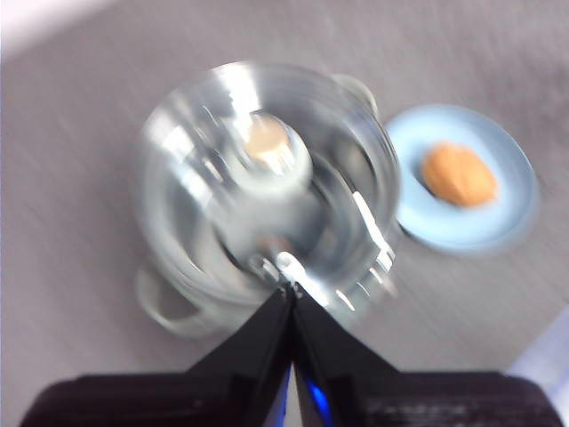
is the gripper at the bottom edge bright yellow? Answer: no, it's black
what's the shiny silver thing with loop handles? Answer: It's a metal pot.
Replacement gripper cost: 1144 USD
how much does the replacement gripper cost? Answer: 1144 USD
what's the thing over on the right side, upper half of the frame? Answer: a plate with food on it
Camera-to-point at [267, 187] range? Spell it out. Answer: thirty-five centimetres
